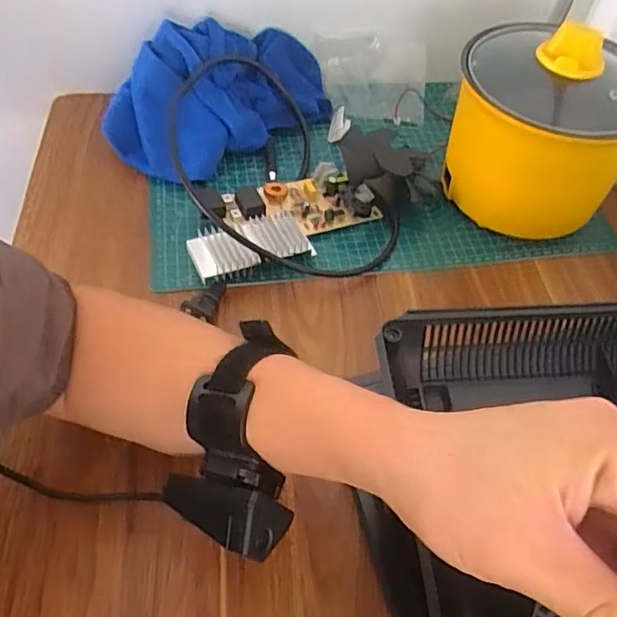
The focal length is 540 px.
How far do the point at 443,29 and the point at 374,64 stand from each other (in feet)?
0.326

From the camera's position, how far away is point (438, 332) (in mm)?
376

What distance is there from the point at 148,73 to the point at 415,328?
0.360 m

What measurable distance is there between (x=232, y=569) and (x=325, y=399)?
0.518 feet

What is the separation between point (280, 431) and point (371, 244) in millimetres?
289

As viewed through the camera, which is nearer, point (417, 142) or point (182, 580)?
point (182, 580)

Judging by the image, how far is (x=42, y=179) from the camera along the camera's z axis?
1.819 feet

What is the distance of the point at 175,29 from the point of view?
549 millimetres

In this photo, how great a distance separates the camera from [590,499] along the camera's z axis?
6.68 inches

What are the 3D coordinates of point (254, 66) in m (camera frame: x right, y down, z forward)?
(-0.053, -0.242, 0.572)

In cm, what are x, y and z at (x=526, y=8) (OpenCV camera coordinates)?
(26.4, -36.0, 66.5)

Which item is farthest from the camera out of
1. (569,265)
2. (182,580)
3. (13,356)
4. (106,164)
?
(106,164)

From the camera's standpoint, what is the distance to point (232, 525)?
0.846 feet

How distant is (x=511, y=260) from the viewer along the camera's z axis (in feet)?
1.670

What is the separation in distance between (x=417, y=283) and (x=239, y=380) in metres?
0.267

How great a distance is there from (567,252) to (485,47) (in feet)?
0.680

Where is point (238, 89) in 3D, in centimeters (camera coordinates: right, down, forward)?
(-6.8, -21.6, 56.5)

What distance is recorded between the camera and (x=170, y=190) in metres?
0.543

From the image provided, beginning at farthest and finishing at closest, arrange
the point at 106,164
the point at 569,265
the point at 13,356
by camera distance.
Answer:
the point at 106,164 → the point at 569,265 → the point at 13,356

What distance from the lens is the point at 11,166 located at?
2.406ft

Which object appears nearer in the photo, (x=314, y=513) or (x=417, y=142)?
(x=314, y=513)

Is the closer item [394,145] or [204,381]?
[204,381]

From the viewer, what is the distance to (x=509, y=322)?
0.377 m
